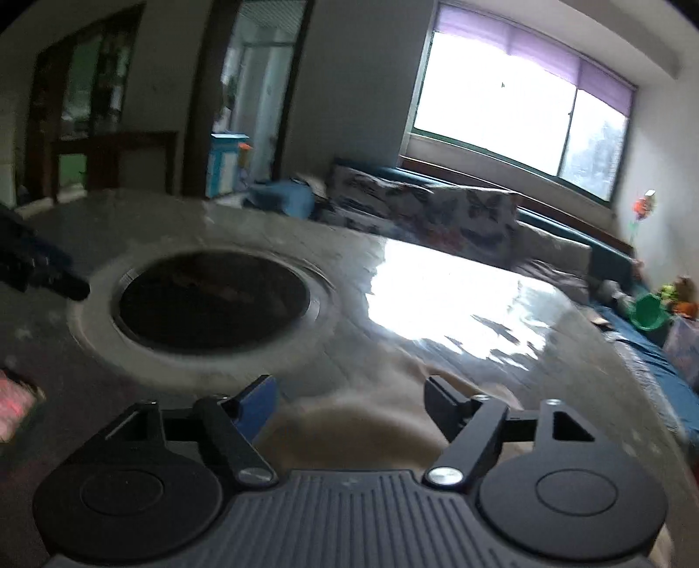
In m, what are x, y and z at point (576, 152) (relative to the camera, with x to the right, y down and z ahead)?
(2.138, -1.415, 2.248)

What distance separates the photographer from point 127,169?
2211 millimetres

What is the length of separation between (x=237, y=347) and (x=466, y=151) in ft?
8.793

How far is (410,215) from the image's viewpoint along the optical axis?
71.73 inches

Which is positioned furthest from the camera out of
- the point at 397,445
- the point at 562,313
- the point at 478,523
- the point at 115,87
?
the point at 115,87

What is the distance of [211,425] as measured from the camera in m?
0.080

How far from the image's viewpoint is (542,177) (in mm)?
2298

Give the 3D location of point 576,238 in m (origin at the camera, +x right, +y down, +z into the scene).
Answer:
(1.585, -0.447, 1.823)

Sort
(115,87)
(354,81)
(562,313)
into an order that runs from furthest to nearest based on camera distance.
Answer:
(115,87)
(354,81)
(562,313)

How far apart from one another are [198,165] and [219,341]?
2607 millimetres

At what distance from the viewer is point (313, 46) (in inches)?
67.24

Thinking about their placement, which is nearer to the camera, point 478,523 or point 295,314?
point 478,523

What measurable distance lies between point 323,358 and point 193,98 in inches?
103.67

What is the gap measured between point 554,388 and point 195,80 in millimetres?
2825

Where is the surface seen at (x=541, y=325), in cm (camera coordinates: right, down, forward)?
(30.2, 3.5, 44.3)

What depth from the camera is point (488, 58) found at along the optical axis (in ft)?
6.837

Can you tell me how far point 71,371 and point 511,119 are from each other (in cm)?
318.7

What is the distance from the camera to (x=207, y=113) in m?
2.147

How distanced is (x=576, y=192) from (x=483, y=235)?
1.454 metres

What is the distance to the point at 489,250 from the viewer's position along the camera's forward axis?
1.809 m

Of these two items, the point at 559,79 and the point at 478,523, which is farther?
the point at 559,79

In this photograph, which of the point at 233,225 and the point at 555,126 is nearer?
the point at 233,225

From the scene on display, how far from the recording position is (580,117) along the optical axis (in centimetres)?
208.1
